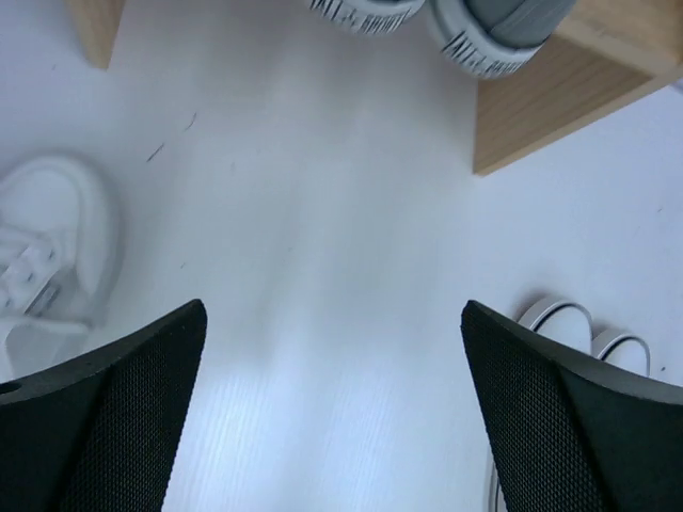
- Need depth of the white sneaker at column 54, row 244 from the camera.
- 28.1cm.
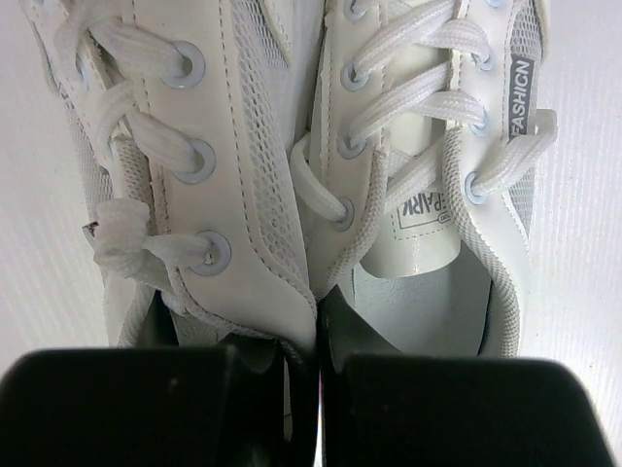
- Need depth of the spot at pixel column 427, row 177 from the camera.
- 9.8cm.
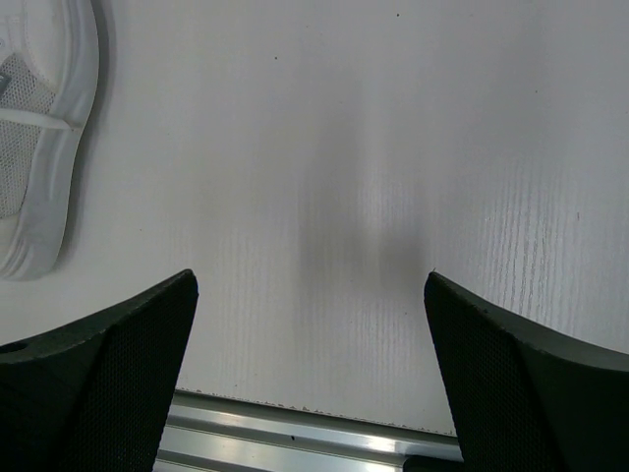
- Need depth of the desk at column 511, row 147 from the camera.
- 22.2cm.
